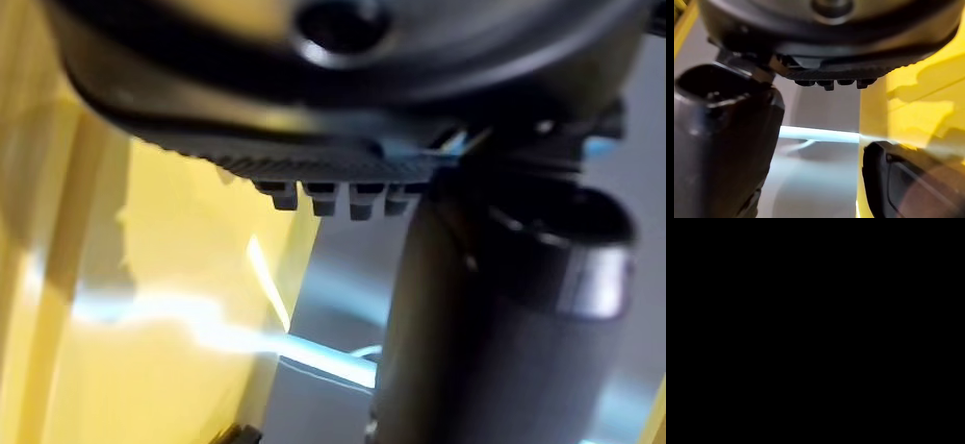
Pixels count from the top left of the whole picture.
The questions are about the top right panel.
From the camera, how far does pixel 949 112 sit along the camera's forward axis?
17.9cm

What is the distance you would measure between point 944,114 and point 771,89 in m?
0.23

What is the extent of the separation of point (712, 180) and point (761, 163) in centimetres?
2.6

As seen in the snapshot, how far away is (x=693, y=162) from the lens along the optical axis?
1.76 inches

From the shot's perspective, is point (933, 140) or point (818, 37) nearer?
point (818, 37)

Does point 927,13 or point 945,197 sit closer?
point 927,13

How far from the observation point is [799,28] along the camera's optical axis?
0.04 m

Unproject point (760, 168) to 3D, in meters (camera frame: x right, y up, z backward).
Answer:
(-0.032, -0.033, -0.077)

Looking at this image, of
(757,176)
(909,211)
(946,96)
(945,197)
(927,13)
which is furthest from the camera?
(946,96)

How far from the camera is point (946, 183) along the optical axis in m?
0.11

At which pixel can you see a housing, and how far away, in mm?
[906, 182], 162 mm

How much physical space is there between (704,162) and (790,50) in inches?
1.94

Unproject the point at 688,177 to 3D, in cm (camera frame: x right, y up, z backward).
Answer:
(-4.4, -2.3, -4.6)

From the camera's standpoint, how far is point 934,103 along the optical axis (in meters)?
0.20

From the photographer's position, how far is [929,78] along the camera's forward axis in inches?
8.34

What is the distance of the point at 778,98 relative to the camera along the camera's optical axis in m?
0.07

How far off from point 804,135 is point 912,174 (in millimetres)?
694

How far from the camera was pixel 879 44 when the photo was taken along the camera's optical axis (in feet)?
0.16
